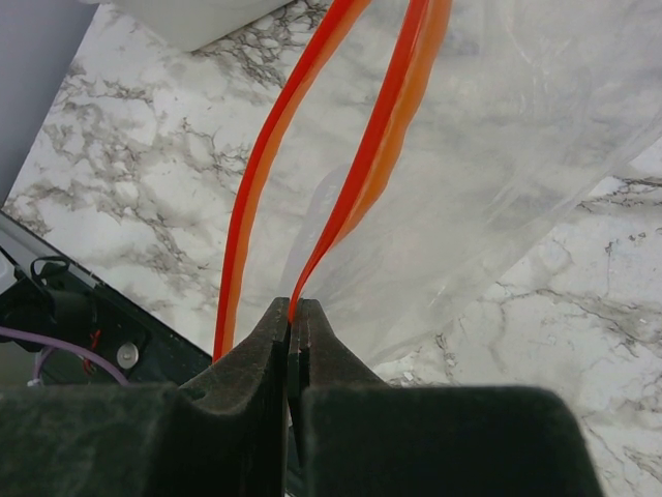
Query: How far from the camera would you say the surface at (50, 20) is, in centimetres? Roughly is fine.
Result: around 62 centimetres
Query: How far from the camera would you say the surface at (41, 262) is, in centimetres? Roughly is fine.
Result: around 57 centimetres
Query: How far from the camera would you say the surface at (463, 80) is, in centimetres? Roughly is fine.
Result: around 40 centimetres
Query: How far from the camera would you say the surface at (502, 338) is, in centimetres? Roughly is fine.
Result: around 37 centimetres
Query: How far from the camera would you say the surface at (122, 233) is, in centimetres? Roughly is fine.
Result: around 54 centimetres
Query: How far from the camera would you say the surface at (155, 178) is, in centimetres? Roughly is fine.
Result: around 53 centimetres
